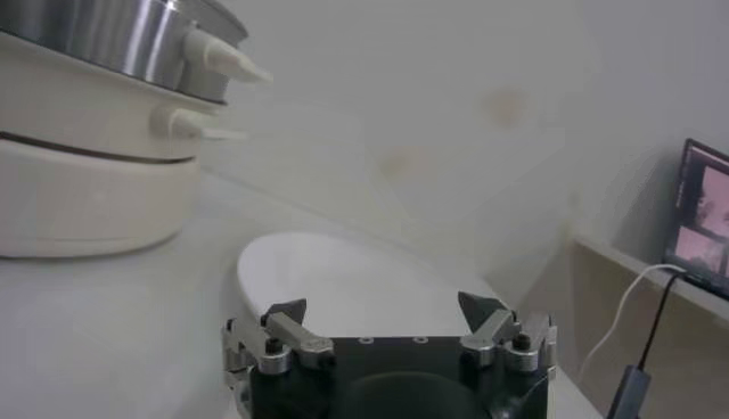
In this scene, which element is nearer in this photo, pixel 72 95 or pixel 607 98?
pixel 72 95

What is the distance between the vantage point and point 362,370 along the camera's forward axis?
0.467 ft

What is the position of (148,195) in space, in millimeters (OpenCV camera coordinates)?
(-182, -18, 311)

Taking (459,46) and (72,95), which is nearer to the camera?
(72,95)

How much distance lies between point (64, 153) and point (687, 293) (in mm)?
699

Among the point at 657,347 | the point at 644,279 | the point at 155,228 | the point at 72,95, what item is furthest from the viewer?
the point at 657,347

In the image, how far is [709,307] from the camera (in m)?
0.465

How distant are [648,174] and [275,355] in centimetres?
88.1

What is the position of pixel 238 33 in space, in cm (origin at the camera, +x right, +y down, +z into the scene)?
(-11.8, -16.7, 34.1)

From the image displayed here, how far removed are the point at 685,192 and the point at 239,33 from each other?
807 mm

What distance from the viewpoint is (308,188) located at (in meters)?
0.712

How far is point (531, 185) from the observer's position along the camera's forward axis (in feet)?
2.450

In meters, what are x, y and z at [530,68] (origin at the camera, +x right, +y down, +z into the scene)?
(0.306, -0.277, 0.699)

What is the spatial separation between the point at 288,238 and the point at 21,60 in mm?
288

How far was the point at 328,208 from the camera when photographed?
0.722 m

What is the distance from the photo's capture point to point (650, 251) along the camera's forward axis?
0.794 m

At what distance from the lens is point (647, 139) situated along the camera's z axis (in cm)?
74.5

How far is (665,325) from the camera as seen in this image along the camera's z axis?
0.763 meters

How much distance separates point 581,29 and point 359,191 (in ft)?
1.680

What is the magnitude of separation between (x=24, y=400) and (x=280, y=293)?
0.647 ft

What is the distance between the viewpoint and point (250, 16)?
0.657 meters

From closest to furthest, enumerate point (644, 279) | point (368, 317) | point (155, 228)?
1. point (155, 228)
2. point (368, 317)
3. point (644, 279)

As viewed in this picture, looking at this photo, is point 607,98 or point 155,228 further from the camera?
point 607,98
